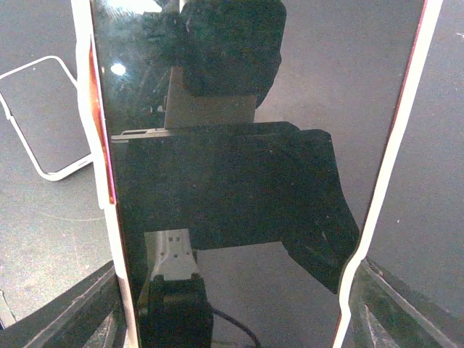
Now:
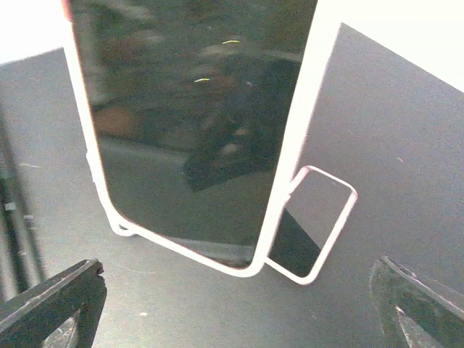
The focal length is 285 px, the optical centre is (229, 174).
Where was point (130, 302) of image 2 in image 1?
[69, 256]
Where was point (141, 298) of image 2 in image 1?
[82, 249]
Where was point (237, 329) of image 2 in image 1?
hidden
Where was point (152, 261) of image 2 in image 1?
[91, 206]
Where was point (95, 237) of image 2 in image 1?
[15, 186]
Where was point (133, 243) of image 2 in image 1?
[66, 187]
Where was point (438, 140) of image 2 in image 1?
hidden
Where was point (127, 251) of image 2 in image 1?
[58, 198]
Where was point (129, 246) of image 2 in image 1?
[61, 192]
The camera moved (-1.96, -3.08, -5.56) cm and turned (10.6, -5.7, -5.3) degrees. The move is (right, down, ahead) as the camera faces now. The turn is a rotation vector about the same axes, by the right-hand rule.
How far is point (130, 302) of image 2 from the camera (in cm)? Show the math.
Match in image 1: (69, 256)
Lens distortion: small
Corrected for the turn = (69, 256) rotated by (-10.6, 5.7, 5.3) degrees = (86, 296)
Disparity in x = 86 - 130 = -44 px
Pixels from centre = 86 - 229 = -143 px
Depth = (focal length * move right - pixels from centre * move ahead) / disparity = (285 * (-1.96) - (-143) * (-5.56)) / (-44) = (-558.6 - 795.08) / (-44) = -1353.68 / (-44) = 30.8 cm
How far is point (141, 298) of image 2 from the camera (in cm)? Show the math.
Match in image 1: (82, 249)
Lens distortion: small
Corrected for the turn = (82, 249) rotated by (-10.6, 5.7, 5.3) degrees = (100, 290)
Disparity in x = 100 - 141 = -41 px
Pixels from centre = 100 - 229 = -129 px
Depth = (focal length * move right - pixels from centre * move ahead) / disparity = (285 * (-1.96) - (-129) * (-5.56)) / (-41) = (-558.6 - 717.24) / (-41) = -1275.84 / (-41) = 31.1 cm
